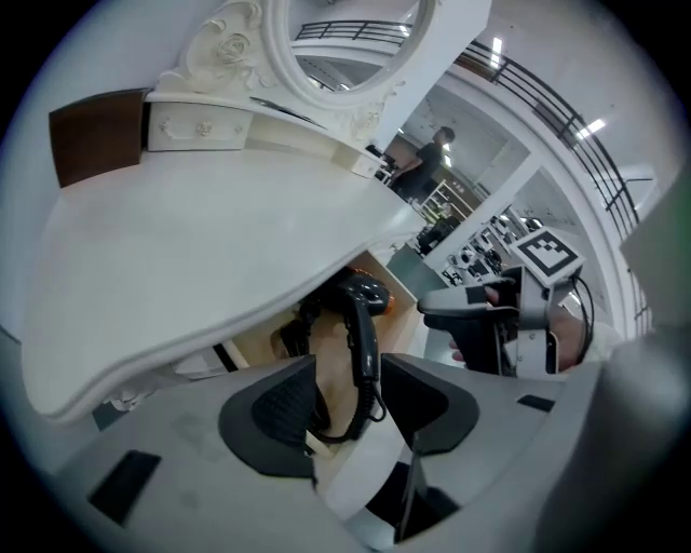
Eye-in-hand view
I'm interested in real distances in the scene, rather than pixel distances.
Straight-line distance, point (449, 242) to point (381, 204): 234cm.
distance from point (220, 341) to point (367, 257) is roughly 31cm
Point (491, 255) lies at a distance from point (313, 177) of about 287cm.
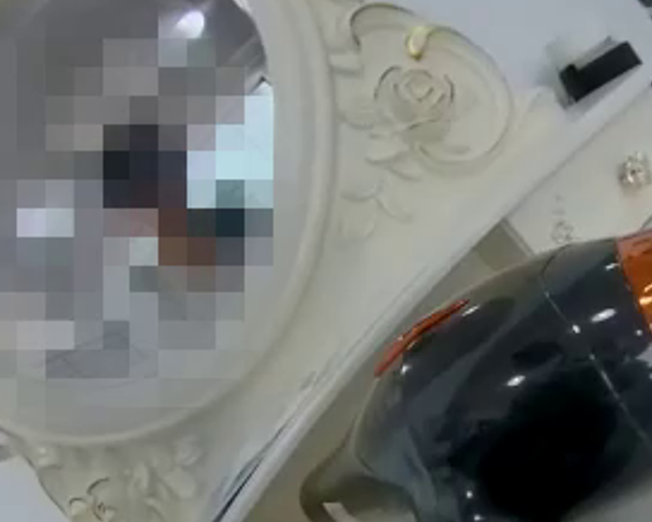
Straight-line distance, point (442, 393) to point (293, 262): 25cm.
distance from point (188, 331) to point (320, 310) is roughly 12cm
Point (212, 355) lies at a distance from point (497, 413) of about 30cm.
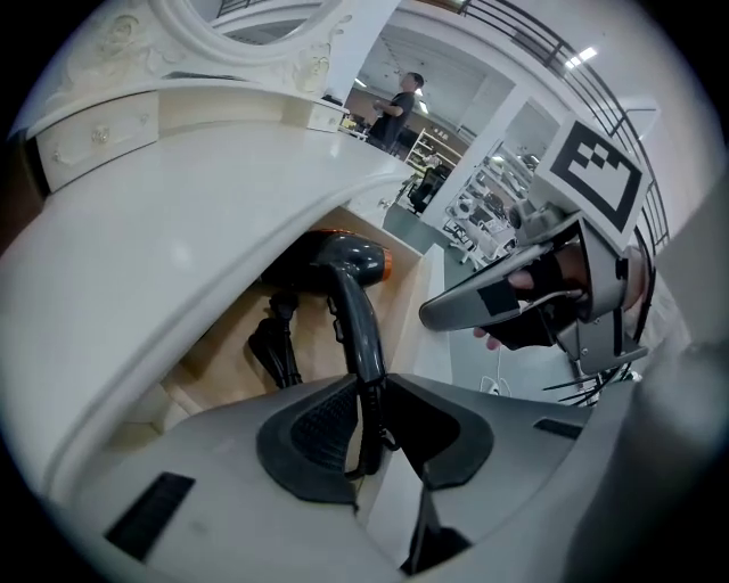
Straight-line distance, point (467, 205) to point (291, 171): 277cm.
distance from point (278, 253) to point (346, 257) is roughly 7cm
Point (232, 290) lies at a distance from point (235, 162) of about 17cm.
